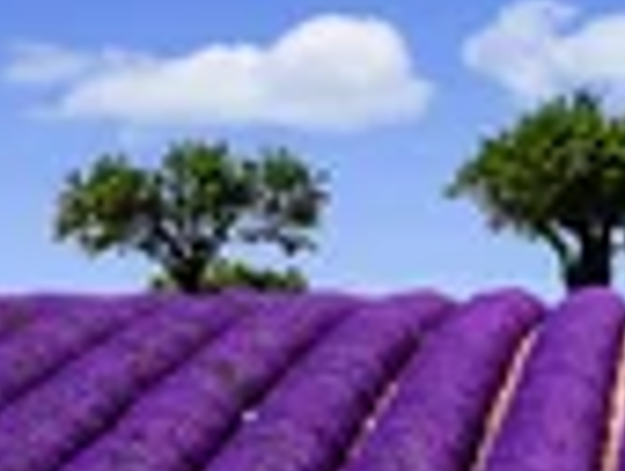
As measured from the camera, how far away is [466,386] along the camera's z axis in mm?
32387

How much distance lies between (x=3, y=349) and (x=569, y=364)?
465cm

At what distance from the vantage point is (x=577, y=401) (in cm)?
3083

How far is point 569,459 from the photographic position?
26.6 meters

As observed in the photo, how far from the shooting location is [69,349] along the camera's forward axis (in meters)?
36.5

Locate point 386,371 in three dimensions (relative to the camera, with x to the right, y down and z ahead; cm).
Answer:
(59, 108, 3505)

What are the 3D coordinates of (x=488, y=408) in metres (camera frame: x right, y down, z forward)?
(1.29, 1.27, 32.18)

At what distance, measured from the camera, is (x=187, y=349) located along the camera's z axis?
36.9 meters

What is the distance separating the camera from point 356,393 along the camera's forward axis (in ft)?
105

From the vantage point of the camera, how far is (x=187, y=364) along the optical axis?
3473cm

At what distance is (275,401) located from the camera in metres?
31.1

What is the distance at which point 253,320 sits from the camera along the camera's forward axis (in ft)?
130

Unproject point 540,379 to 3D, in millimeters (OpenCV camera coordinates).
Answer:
(1690, 1070, 32656)
